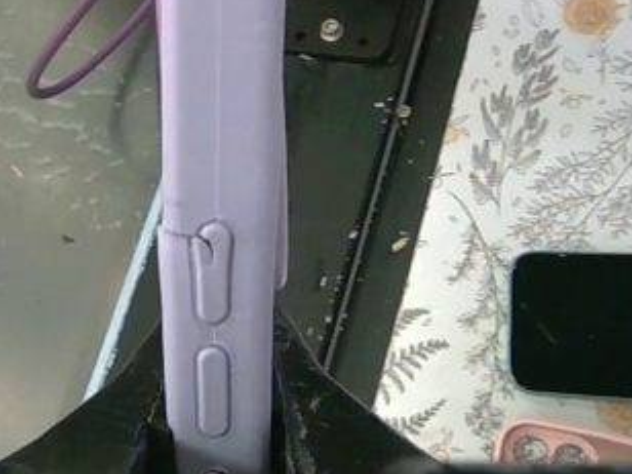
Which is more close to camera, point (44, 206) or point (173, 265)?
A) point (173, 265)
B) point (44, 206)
A)
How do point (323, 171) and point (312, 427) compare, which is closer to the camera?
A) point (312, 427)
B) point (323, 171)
A)
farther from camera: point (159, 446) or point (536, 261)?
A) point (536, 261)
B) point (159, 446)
A)
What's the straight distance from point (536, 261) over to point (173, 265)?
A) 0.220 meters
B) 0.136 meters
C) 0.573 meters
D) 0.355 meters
D)
